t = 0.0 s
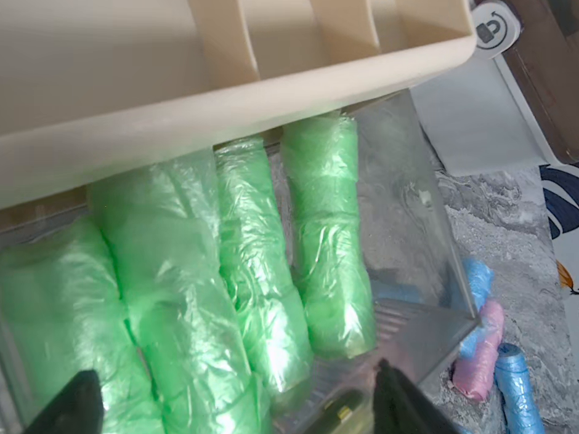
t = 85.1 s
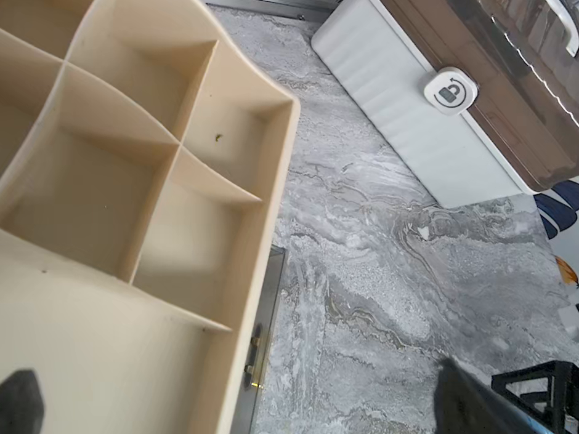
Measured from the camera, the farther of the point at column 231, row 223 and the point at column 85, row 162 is the point at column 231, row 223.
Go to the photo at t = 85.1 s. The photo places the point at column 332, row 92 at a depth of 582 mm.
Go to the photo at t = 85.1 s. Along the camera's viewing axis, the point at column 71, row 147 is 165 mm out.
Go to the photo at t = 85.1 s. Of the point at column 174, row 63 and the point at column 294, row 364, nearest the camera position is the point at column 174, row 63.
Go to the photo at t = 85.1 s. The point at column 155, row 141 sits 163 mm from the camera.
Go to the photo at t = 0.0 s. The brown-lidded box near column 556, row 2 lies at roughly 393 mm from the camera.
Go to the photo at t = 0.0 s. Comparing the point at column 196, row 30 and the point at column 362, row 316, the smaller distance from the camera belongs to the point at column 196, row 30.
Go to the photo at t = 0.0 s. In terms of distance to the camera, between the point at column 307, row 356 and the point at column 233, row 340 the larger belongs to the point at column 307, row 356.
